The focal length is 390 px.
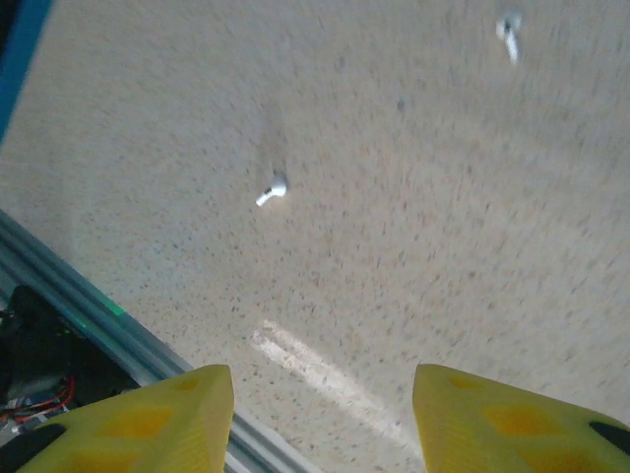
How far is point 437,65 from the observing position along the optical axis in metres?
0.285

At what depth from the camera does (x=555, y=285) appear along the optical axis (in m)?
0.248

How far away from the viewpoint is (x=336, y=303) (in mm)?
304

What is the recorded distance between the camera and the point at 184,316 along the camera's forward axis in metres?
0.359

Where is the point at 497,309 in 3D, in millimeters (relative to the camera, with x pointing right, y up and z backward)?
(123, -47, -260)

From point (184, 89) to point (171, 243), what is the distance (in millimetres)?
152

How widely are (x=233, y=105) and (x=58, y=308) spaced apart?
29.5cm

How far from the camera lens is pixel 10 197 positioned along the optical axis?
47.4 centimetres

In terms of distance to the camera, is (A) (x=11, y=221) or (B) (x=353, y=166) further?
(A) (x=11, y=221)

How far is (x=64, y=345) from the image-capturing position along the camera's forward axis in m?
0.391

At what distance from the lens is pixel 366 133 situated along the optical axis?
30.3cm

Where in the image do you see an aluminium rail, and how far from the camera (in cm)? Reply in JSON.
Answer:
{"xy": [69, 271], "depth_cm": 42.4}

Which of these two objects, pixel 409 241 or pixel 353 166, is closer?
pixel 409 241

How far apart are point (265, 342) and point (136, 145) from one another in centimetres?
24.4

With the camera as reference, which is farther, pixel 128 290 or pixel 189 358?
pixel 128 290

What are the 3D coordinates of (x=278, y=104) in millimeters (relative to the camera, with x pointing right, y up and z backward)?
(-33, 118, -335)

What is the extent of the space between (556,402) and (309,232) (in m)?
0.254

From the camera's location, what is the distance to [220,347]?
13.46 inches
